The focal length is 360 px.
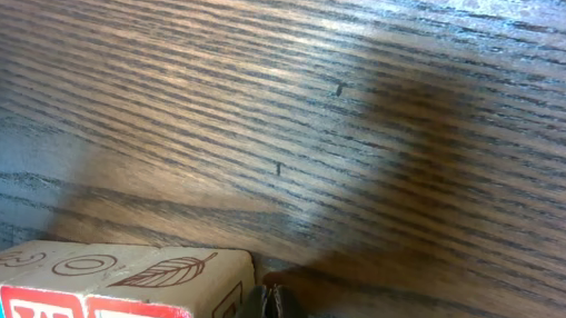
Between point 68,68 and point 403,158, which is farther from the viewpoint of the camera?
point 68,68

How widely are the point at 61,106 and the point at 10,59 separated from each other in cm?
2.7

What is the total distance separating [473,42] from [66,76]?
112 millimetres

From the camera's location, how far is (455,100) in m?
0.077

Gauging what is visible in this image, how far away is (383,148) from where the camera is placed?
0.271ft

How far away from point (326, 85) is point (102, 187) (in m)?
0.078

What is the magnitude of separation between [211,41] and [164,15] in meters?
0.016

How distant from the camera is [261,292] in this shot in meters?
0.085

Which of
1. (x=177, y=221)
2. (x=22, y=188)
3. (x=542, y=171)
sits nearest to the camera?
(x=542, y=171)

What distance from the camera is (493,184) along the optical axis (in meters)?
0.076

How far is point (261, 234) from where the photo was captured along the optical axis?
0.096 metres

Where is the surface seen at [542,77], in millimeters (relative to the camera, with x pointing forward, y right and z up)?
(71, 49, 16)

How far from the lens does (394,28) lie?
0.078m

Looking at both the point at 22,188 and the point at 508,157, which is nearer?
the point at 508,157

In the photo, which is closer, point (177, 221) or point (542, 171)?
point (542, 171)

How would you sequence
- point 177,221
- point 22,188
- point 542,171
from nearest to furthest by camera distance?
point 542,171 → point 177,221 → point 22,188

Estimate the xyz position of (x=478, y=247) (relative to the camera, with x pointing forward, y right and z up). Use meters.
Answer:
(0.079, 0.043, -0.019)

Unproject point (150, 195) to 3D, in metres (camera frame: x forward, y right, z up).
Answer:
(0.107, -0.040, -0.011)

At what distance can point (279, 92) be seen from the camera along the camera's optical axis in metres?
0.089

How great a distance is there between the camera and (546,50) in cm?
7.0

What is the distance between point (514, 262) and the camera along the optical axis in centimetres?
7.7

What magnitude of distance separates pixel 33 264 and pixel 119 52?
6.7 centimetres

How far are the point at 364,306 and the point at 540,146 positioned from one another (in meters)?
0.053
